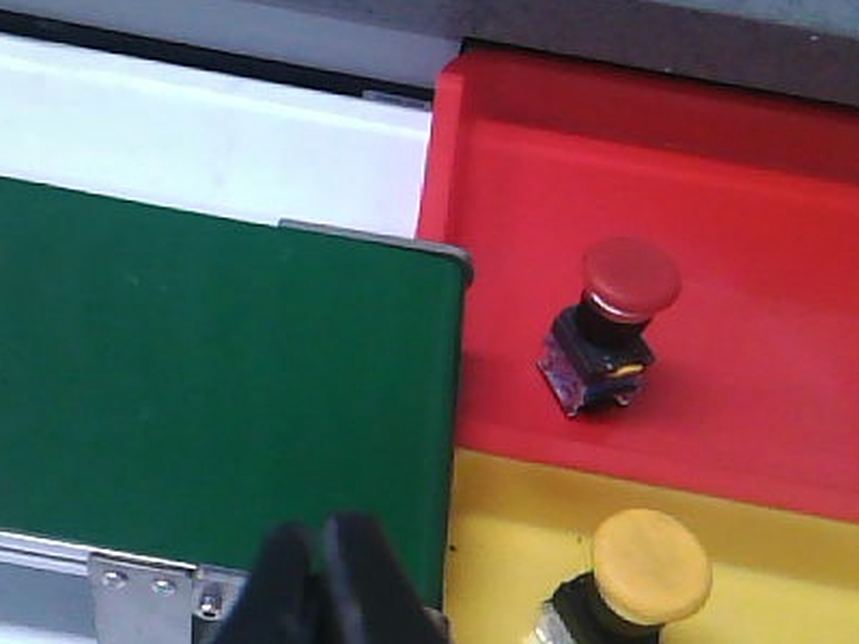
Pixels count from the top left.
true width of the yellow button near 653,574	4 centimetres
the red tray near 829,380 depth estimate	49 centimetres
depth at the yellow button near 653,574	33 centimetres
